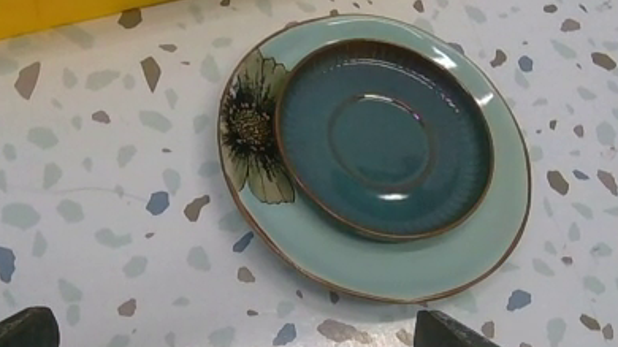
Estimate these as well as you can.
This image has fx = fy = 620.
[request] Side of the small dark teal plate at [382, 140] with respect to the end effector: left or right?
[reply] Right.
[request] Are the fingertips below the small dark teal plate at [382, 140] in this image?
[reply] Yes.
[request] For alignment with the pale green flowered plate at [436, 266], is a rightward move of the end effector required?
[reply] Yes.
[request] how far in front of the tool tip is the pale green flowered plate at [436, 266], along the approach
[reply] ~13.3 cm.
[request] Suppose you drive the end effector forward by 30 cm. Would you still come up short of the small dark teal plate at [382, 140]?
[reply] No.
